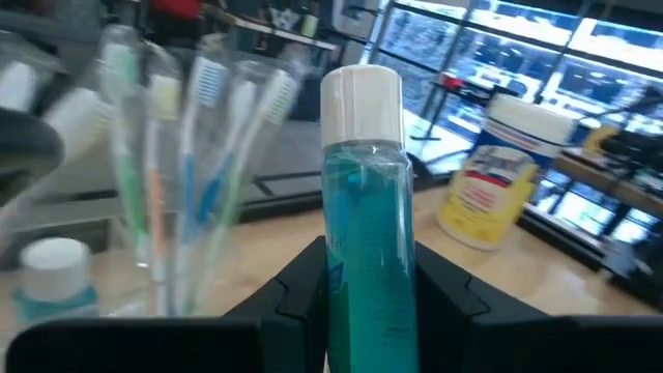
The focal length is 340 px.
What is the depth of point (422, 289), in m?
0.078
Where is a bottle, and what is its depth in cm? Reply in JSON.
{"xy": [367, 167], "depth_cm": 8.1}
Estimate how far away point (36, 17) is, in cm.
224.1
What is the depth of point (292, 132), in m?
3.557
